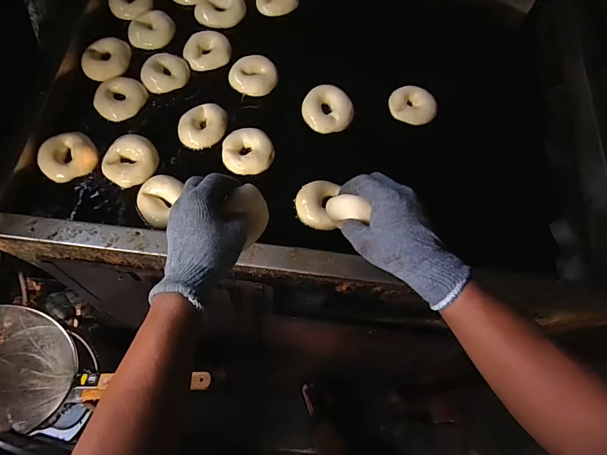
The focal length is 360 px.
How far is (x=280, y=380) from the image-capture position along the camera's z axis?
1.167 m

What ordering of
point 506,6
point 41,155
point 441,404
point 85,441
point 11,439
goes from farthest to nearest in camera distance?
point 441,404 > point 506,6 > point 41,155 > point 11,439 > point 85,441

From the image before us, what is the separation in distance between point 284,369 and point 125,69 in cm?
95.6

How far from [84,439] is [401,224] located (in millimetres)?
338

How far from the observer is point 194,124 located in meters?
0.699

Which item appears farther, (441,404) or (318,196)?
(441,404)

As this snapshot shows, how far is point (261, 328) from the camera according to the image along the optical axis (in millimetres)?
754

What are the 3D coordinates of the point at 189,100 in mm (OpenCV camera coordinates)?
(-237, -260, 744)

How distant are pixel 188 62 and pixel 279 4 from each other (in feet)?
0.896

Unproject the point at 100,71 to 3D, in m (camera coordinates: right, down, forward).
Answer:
(-0.418, -0.319, 0.734)

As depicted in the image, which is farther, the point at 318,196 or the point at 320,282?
the point at 318,196

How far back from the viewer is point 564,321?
0.682 meters

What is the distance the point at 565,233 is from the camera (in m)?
0.694

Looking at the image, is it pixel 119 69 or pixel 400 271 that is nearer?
pixel 400 271

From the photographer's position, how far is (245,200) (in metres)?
0.429

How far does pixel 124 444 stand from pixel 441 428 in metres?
1.118

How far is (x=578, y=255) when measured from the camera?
66.3cm

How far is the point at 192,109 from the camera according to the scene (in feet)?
2.336

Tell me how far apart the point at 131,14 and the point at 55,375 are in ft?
2.904

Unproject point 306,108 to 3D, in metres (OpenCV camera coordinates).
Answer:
(0.003, -0.239, 0.747)

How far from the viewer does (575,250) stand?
26.38 inches

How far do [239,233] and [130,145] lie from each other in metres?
0.408

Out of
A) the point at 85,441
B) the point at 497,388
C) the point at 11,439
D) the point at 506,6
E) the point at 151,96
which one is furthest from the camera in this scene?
the point at 506,6
